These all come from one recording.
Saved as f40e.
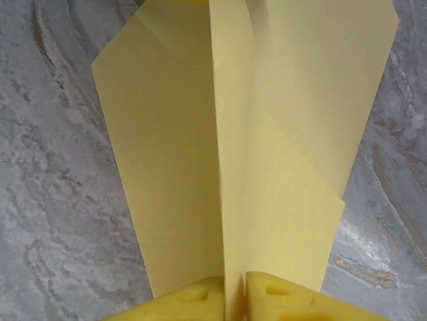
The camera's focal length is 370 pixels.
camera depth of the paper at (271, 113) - 134 millimeters.
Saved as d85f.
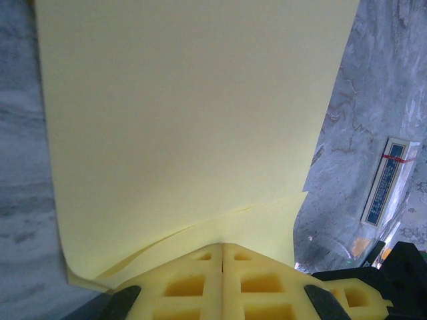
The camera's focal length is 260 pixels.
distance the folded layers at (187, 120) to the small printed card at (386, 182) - 246 millimeters.
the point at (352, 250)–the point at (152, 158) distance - 291 millimeters.
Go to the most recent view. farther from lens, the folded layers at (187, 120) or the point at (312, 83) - The point at (312, 83).
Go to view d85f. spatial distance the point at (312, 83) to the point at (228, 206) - 61 millimeters.
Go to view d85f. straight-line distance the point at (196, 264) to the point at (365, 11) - 136 millimeters.
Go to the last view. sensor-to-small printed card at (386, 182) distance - 244 millimeters.
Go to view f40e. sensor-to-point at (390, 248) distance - 130 millimeters.
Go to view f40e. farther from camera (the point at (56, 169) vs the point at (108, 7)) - The point at (108, 7).
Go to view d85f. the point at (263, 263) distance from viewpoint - 73 millimeters.
